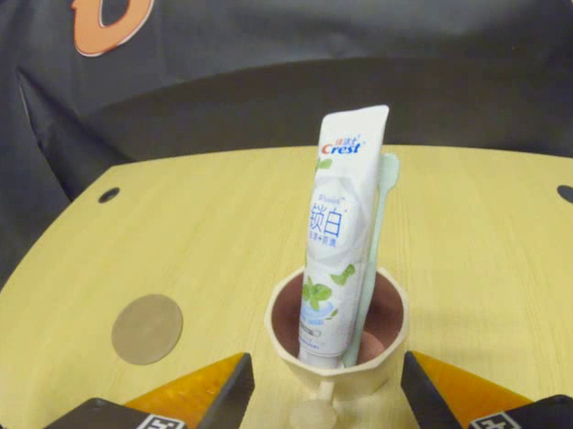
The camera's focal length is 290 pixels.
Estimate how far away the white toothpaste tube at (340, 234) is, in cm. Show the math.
Actual span: about 2.6 cm
Edge pixels: (308, 231), (368, 238)
Apparent span = sqrt((368 - 308)^2 + (238 - 231)^2) = 60 px
Distance = focal length * actual span / apparent span = 290 * 2.6 / 60 = 12.6 cm
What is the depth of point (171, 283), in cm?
28.1
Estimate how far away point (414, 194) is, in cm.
35.6
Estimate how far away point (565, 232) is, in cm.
27.1
